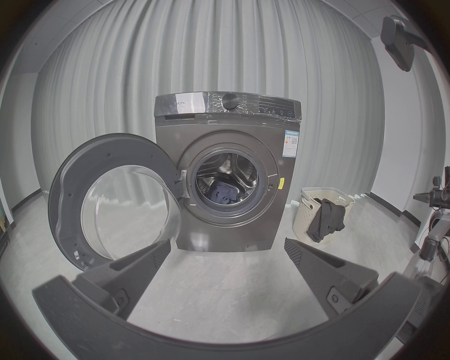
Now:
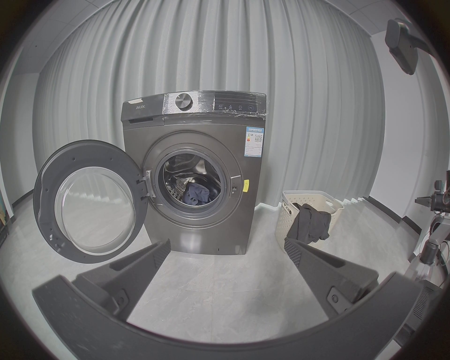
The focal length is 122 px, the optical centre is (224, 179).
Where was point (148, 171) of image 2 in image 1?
[184, 171]
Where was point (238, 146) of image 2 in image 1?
[277, 147]
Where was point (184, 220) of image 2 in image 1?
[217, 219]
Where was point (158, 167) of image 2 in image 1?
[197, 167]
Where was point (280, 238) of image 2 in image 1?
[299, 232]
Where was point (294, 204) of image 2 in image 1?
[315, 199]
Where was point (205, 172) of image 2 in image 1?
[229, 172]
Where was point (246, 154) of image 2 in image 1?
[284, 154]
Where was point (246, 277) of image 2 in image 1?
[276, 270]
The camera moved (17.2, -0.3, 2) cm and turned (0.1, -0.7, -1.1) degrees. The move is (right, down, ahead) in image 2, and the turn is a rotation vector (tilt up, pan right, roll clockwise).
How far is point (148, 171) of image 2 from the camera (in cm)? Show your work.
Match in image 1: (184, 171)
Lens distortion: too large to triangulate
Estimated depth: about 48.8 cm
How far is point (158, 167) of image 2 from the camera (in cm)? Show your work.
Match in image 1: (197, 167)
Lens distortion: too large to triangulate
Estimated depth: about 47.8 cm
